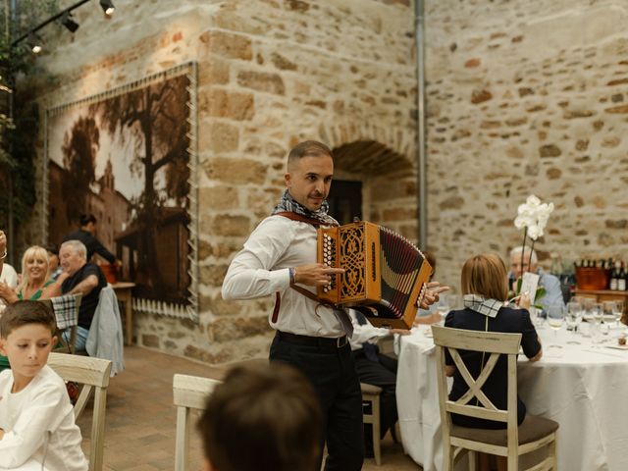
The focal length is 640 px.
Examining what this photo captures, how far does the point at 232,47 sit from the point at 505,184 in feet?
11.0

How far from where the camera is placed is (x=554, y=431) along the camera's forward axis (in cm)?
301

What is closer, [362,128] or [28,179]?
[362,128]

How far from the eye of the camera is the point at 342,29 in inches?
279

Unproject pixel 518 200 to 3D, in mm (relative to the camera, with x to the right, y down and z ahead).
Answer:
(2258, -385, 7035)

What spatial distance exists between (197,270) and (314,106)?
7.07ft

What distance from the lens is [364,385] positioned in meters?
3.78

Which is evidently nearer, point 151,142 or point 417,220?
point 151,142

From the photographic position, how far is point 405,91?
7.75 metres

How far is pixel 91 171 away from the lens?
7422 millimetres

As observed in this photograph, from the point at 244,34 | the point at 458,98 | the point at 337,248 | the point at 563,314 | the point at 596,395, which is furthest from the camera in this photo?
the point at 458,98

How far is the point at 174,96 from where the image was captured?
20.8ft

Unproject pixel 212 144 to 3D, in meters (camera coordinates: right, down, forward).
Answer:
(-0.96, -0.86, 6.02)

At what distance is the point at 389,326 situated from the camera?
98.2 inches

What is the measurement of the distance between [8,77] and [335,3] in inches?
181

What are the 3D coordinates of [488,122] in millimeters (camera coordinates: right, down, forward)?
(1984, -1291, 7262)

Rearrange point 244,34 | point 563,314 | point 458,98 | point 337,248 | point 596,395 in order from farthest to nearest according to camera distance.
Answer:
point 458,98
point 244,34
point 563,314
point 596,395
point 337,248

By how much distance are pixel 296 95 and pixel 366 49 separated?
1.24 metres

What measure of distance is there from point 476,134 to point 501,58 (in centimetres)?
88

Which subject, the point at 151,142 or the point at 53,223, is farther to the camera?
the point at 53,223

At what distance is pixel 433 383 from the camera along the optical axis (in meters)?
3.47

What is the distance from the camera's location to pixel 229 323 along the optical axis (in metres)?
6.10

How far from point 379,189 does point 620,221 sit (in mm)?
2931
